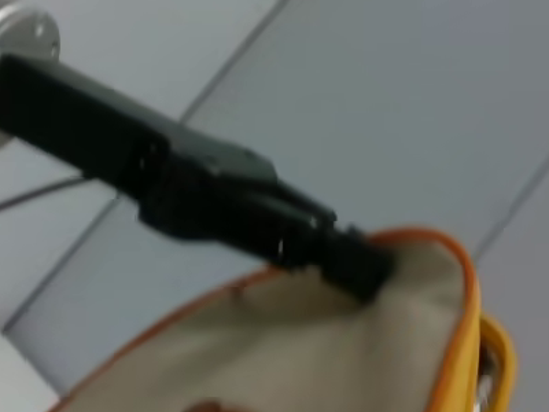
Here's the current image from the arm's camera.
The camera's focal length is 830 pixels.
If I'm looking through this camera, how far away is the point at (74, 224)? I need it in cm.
90.8 centimetres
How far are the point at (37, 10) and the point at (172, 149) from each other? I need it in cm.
7.5 centimetres
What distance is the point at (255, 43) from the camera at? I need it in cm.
94.9 centimetres
